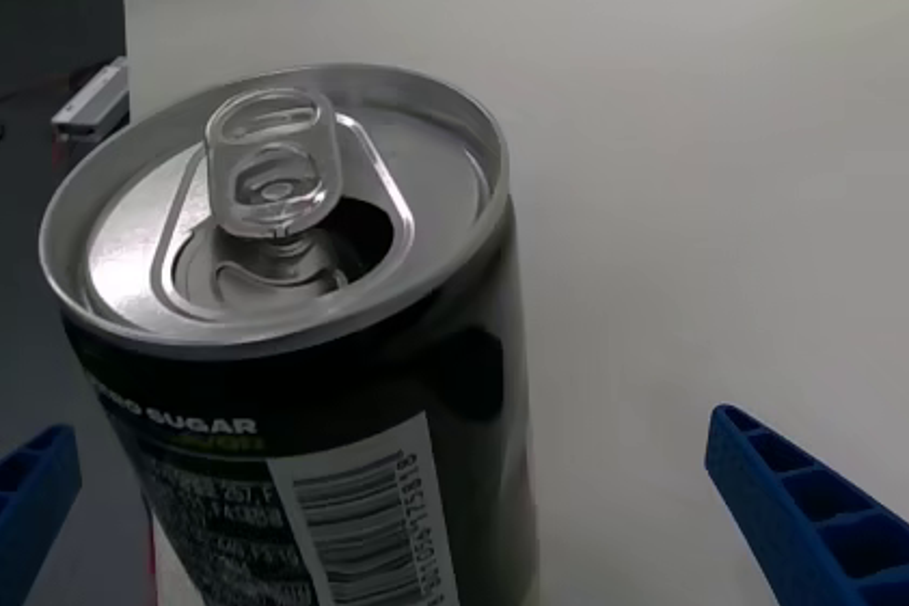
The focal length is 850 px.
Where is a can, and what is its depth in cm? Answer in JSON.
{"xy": [316, 346], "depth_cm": 7.8}
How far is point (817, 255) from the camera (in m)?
0.219
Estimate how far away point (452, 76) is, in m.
0.326
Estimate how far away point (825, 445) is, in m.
0.173
